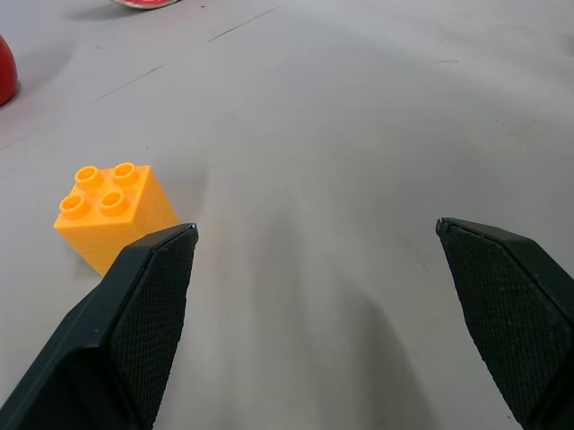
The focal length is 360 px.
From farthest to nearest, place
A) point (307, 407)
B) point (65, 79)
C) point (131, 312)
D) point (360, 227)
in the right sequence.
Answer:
point (65, 79) > point (360, 227) > point (307, 407) > point (131, 312)

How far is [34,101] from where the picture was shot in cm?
25.1

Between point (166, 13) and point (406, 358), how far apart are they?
359mm

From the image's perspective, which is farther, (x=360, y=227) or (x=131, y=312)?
(x=360, y=227)

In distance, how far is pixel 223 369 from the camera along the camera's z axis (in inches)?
4.55

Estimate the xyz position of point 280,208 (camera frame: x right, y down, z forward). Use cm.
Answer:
(-0.3, -0.4, 16.4)

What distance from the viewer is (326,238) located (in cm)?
14.9

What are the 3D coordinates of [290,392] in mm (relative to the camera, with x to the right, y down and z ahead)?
(1, 56, 110)

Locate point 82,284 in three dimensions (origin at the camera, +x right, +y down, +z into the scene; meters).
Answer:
(-0.086, 0.029, 0.147)

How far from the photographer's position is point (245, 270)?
142 mm

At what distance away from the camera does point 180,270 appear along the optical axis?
87 mm

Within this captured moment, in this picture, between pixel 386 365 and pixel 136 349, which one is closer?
pixel 136 349

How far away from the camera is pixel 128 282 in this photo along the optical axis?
0.211 feet

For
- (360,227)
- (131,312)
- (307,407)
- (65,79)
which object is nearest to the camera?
(131,312)

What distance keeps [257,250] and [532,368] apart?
103mm

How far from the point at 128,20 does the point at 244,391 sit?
356mm

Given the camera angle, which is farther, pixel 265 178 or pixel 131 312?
pixel 265 178

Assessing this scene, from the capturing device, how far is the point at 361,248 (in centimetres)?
14.3

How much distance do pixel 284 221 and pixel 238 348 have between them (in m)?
0.06

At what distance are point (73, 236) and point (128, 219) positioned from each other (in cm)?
2.5

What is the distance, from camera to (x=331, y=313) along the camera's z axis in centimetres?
12.6

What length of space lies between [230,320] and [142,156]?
117 mm

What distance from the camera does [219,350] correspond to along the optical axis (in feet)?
0.39
